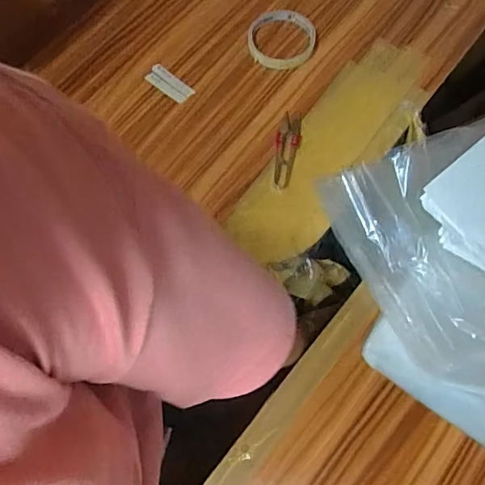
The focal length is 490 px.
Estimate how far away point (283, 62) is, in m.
0.61
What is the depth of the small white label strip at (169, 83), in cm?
60.4
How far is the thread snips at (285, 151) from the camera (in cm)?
57.2
